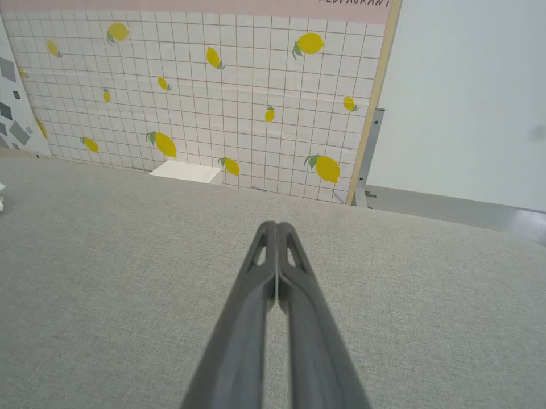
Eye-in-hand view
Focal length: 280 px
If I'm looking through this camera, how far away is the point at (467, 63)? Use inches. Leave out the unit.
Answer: 34
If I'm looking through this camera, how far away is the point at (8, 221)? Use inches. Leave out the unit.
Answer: 13
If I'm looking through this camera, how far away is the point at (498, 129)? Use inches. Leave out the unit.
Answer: 37
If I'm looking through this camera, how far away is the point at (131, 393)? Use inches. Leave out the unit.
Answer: 8
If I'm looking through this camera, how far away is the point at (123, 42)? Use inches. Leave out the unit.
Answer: 33
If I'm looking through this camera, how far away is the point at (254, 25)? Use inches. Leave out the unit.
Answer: 30
